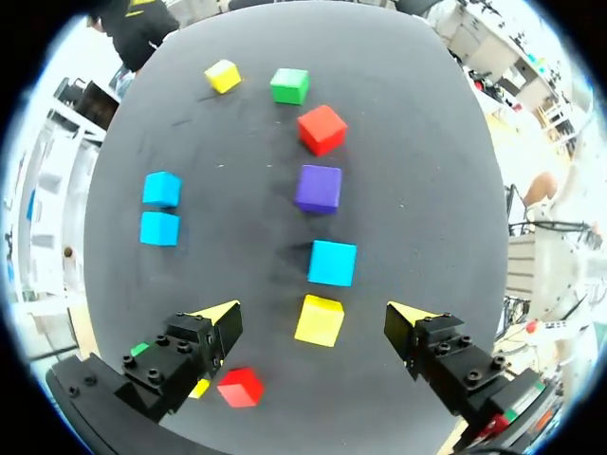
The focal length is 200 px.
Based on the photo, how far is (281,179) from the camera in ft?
0.574

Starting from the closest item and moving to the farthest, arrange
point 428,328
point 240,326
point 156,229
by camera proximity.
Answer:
point 428,328
point 240,326
point 156,229

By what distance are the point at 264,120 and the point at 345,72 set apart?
12.3 cm

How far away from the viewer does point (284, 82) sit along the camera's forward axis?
0.500 feet

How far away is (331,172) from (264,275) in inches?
4.02

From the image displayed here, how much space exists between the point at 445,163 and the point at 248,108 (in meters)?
0.227

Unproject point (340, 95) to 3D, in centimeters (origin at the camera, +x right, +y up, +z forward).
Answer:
(3.2, 15.2, 18.4)

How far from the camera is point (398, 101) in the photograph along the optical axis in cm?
18.3

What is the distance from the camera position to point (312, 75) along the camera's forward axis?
0.187 meters

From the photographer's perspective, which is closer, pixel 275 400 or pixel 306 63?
pixel 275 400

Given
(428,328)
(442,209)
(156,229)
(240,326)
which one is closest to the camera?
(428,328)

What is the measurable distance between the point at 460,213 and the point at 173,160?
32.6 cm

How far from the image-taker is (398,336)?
0.268 feet

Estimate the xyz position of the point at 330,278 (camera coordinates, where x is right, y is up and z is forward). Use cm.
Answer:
(1.2, -3.2, 13.7)

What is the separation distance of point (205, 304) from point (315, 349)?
0.113m

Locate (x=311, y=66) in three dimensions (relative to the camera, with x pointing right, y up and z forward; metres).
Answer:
(-0.001, 0.209, 0.189)

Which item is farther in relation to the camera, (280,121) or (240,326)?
(280,121)

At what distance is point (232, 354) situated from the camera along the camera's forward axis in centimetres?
16.0

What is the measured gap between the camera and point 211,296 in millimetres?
166

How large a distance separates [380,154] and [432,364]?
0.177 m

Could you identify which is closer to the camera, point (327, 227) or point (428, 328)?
point (428, 328)

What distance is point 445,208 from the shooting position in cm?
17.0

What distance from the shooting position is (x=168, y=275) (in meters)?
0.168
